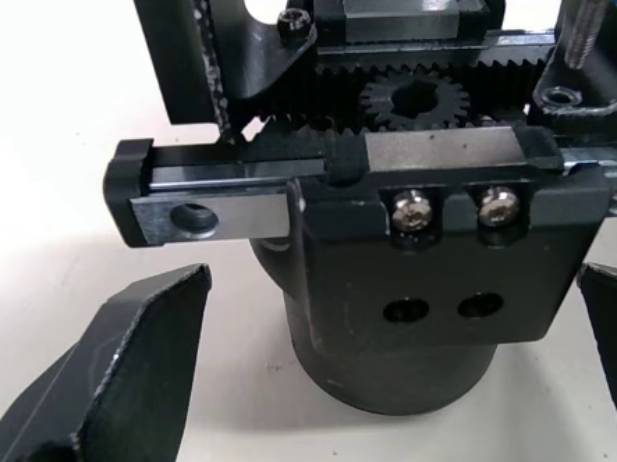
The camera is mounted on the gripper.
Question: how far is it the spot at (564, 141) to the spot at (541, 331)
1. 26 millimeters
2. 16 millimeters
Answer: 1

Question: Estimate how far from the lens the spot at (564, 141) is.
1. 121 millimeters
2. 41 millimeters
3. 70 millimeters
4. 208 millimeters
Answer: 3

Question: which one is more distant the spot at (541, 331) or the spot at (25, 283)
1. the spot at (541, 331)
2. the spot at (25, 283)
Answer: 2

